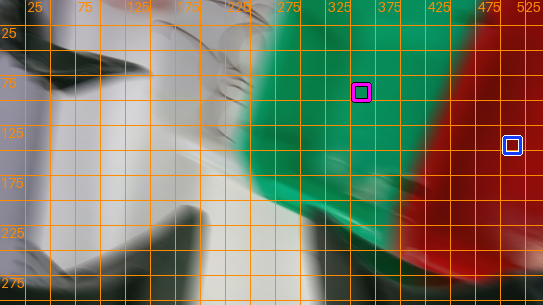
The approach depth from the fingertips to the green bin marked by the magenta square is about 0.143 m.
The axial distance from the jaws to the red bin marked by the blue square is 0.066 m.
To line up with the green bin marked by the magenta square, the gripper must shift right.
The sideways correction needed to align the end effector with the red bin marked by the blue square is 0.166 m to the right.
